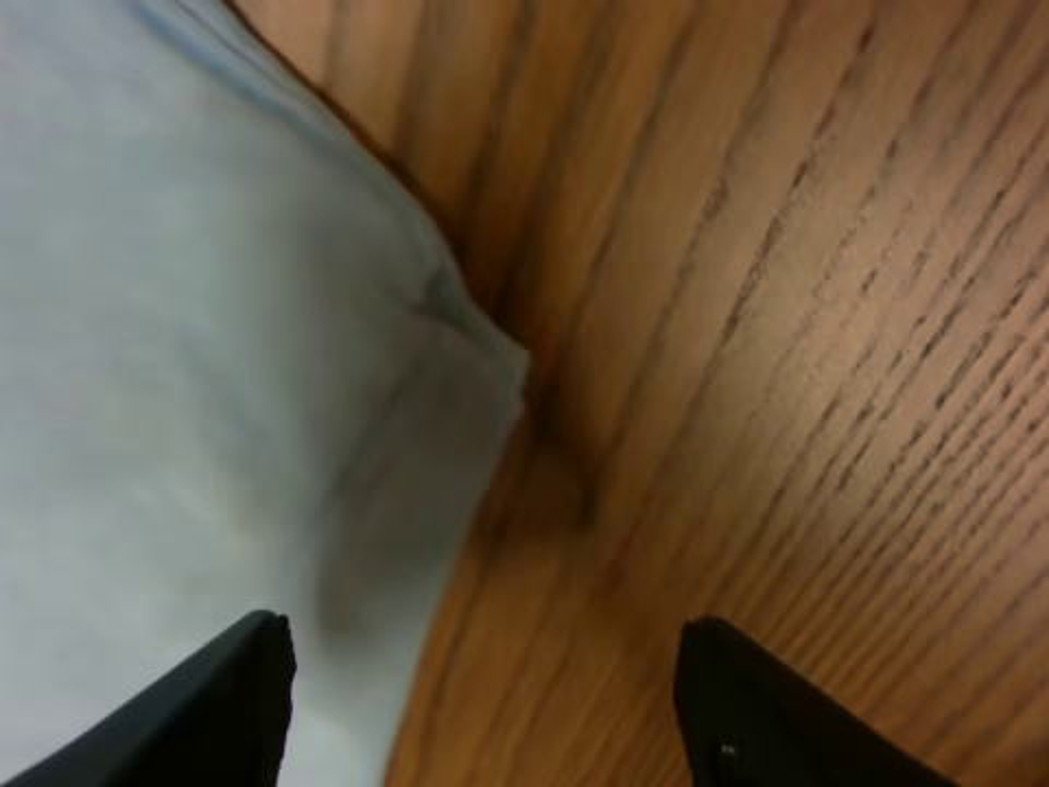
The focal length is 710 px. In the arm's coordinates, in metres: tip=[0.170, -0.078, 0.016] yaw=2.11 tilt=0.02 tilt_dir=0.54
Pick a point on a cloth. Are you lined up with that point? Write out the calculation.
Cloth: pixel (156, 372)
Spot straight below the gripper: (483, 529)
Error right in the image ≈ -0.050 m
Error up in the image ≈ 0.028 m
Image right, in the arm's axes = (cos(yaw), sin(yaw)) = (cos(2.11), sin(2.11)) = (-0.513, 0.858)
Image up, in the arm's axes = (-sin(yaw), cos(yaw)) = (-0.858, -0.513)
Move = error right · image right + error up · image up = -0.050 · (-0.513, 0.858) + 0.028 · (-0.858, -0.513) = (0.002, -0.057) m
Target = tip + move = (0.170, -0.078) + (0.002, -0.057) = (0.172, -0.135) m
Length of the move = √(0.002² + (-0.057)²) = 0.057 m
Lined up (within 0.02 m)? 0.057 ≥ 0.02, so no
